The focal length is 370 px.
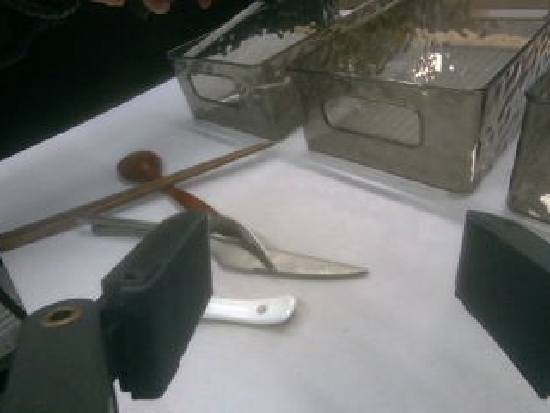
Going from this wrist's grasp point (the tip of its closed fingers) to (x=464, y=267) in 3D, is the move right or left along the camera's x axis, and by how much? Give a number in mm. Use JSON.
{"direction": "right", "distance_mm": 32}

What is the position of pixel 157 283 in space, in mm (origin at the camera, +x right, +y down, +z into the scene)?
(-21, 13, 67)

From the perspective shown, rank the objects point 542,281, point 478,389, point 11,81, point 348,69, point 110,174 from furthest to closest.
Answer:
point 11,81, point 110,174, point 348,69, point 478,389, point 542,281

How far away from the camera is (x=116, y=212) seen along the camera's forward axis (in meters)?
0.339

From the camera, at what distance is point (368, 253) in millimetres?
230

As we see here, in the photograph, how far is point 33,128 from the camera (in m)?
1.113

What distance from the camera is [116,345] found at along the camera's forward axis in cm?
6.6

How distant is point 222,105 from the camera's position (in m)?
0.389

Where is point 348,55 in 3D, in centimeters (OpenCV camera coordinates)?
(7.0, -14.2, 34.9)

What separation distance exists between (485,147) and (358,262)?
0.111 m

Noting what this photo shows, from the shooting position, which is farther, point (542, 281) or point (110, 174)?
point (110, 174)

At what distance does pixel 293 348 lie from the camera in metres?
0.196

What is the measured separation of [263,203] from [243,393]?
0.145m

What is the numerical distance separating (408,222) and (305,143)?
0.140m

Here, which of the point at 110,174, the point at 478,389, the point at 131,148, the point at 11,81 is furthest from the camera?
the point at 11,81

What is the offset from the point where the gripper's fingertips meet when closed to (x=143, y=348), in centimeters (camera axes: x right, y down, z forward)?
(-4.0, 1.8, -4.4)

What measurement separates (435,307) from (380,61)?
11.46 inches

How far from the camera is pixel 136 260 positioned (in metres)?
0.073

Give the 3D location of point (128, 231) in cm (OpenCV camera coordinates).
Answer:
(-11.7, 2.0, 30.7)

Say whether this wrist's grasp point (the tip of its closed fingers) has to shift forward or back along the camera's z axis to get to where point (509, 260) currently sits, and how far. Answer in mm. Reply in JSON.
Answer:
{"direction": "back", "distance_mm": 35}

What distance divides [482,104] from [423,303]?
115 mm

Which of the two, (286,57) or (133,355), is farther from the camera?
(286,57)

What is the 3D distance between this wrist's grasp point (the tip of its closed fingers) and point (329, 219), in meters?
0.154

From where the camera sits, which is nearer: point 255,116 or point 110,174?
point 255,116

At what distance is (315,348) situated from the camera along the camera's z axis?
19.2cm

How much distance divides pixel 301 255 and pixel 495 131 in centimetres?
15.1

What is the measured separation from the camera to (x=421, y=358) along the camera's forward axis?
0.570 ft
